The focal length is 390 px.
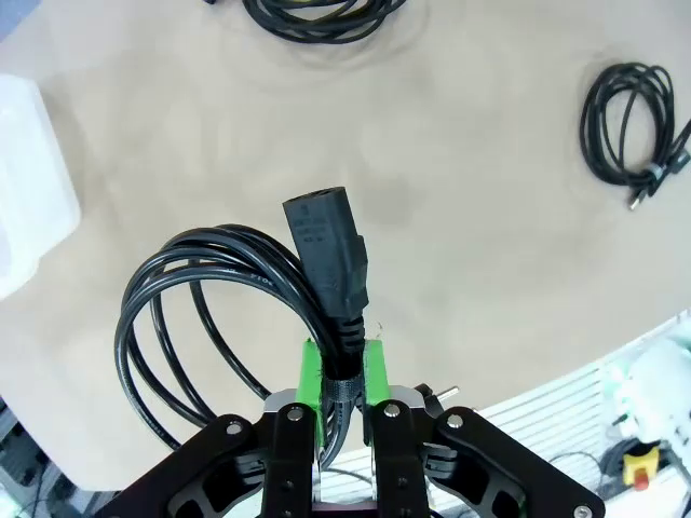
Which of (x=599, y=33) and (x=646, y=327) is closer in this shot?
(x=599, y=33)

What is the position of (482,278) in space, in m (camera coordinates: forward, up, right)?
(0.341, -0.012, 0.125)

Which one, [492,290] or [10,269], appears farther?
[492,290]

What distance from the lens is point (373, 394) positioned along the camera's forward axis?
11.4 centimetres

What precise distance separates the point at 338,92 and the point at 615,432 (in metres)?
0.78

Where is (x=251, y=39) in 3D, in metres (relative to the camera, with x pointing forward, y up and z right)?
(0.272, 0.182, -0.075)

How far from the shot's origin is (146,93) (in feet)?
0.94

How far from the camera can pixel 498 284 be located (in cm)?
34.3

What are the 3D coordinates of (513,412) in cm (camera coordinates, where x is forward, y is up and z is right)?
(58.0, -24.4, 28.1)

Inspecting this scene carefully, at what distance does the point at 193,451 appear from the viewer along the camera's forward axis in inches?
3.61

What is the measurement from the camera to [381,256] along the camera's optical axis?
1.100ft

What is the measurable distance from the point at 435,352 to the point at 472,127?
211mm

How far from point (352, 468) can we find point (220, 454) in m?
0.62

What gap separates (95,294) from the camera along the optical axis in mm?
354

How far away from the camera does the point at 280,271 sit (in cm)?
13.8

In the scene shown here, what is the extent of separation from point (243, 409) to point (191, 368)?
72 mm

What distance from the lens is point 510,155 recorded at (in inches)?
11.90

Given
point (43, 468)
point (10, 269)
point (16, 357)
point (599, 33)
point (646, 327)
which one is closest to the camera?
point (10, 269)

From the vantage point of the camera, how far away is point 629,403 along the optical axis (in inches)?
20.67

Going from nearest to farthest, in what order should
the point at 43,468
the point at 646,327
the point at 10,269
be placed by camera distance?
the point at 10,269, the point at 646,327, the point at 43,468

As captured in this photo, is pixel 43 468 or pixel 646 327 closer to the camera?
pixel 646 327

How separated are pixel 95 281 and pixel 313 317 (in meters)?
0.32

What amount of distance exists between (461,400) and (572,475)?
539 millimetres
